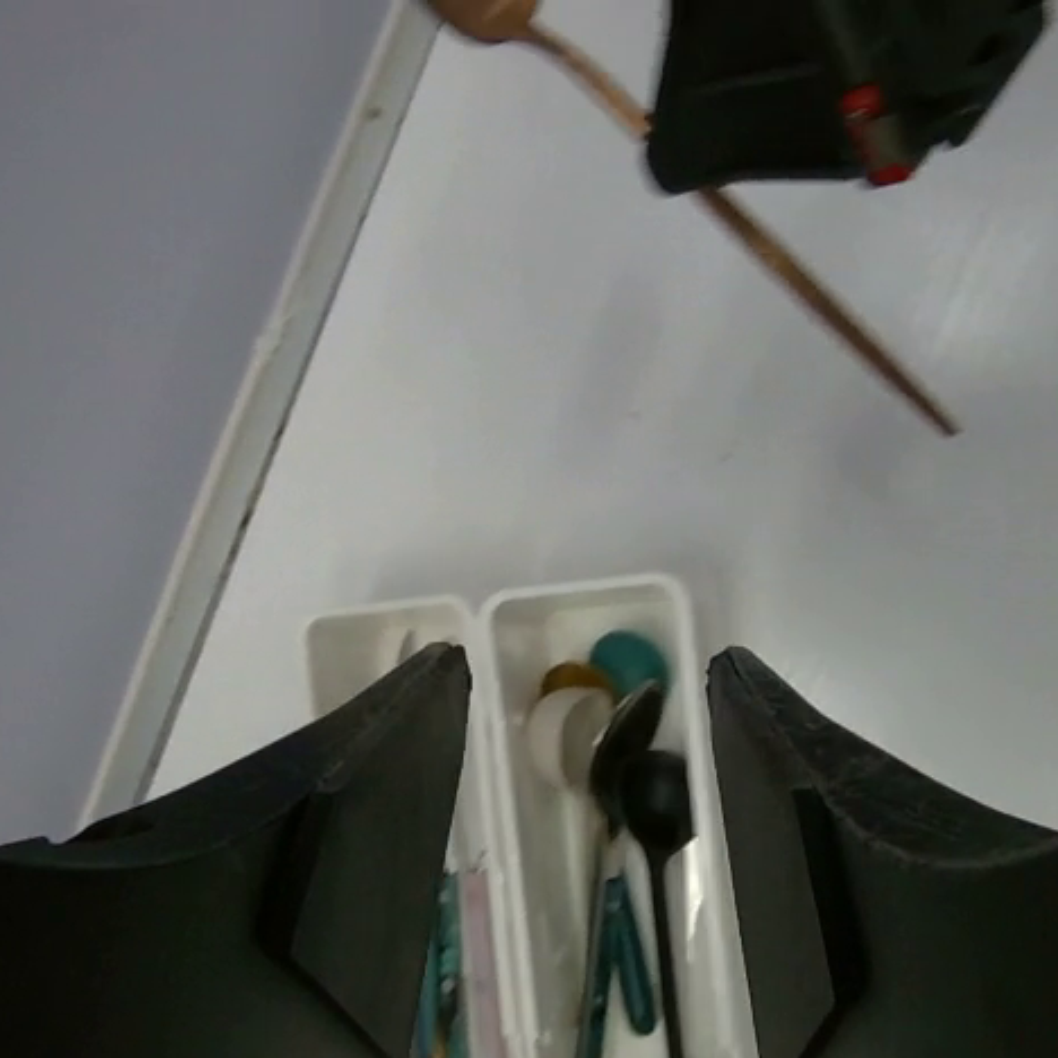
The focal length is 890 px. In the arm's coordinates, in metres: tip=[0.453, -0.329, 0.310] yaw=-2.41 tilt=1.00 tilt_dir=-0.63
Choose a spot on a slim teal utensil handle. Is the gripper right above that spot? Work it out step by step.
Slim teal utensil handle: at (620, 925)
Going straight down, the gripper lands at: (792, 629)
Gap right in the picture ≈ -0.084 m
Gap up in the picture ≈ -0.143 m
Picture right, in the arm's axes = (cos(yaw), sin(yaw)) = (cos(-2.41), sin(-2.41)) = (-0.744, -0.668)
Picture up, in the arm's axes = (-sin(yaw), cos(yaw)) = (0.668, -0.744)
Move = gap right × picture right + gap up × picture up = -0.084 × (-0.744, -0.668) + (-0.143) × (0.668, -0.744) = (-0.033, 0.163) m
Target = tip + move = (0.453, -0.329) + (-0.033, 0.163) = (0.420, -0.166) m
Length of the move = √((-0.033)² + 0.163²) = 0.166 m
Lined up (within 0.02 m)? 0.166 ≥ 0.02, so no
